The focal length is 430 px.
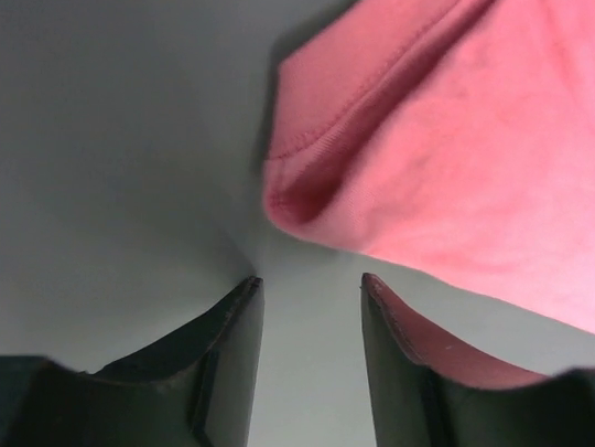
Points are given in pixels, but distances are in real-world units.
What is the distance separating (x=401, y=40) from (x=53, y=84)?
89 millimetres

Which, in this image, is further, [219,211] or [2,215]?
[219,211]

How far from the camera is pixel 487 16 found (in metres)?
0.12

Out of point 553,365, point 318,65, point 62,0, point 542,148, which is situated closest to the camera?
point 62,0

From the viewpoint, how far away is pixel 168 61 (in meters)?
0.11

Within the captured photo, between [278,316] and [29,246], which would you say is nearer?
[29,246]

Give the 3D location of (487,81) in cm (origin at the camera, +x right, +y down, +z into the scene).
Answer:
(6.2, -4.6, 13.8)

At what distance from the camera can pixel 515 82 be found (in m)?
0.14

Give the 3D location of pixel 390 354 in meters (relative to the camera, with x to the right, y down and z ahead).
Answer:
(0.019, 0.026, 0.086)

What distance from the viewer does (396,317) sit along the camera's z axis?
0.10 m

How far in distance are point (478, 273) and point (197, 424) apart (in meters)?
0.15

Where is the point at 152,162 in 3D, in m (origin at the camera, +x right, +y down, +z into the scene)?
(-0.039, -0.016, 0.117)

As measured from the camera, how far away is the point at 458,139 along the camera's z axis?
0.15 meters

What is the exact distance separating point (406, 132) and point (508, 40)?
4.2 centimetres

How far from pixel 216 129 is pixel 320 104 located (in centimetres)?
3.0

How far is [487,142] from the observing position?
0.15 metres

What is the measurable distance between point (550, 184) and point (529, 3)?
0.258 ft

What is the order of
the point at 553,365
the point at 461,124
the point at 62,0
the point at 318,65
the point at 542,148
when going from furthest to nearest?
the point at 553,365
the point at 542,148
the point at 461,124
the point at 318,65
the point at 62,0

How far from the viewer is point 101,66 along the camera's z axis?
102 millimetres

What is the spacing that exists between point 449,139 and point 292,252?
6.6cm

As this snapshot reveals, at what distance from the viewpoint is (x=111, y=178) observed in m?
0.12

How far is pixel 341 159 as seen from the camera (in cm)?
13.4

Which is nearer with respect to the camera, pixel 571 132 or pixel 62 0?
pixel 62 0
